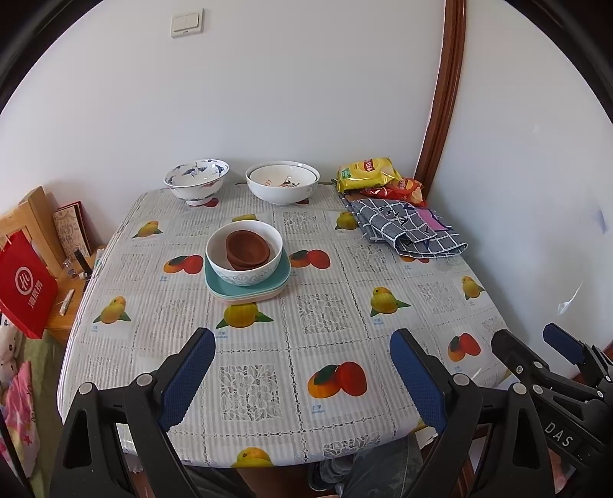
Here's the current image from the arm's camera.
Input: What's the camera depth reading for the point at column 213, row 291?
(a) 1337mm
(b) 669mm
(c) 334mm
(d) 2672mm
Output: c
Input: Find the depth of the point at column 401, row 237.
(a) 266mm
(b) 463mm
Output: b
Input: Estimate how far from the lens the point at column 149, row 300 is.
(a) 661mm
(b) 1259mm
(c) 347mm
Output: c
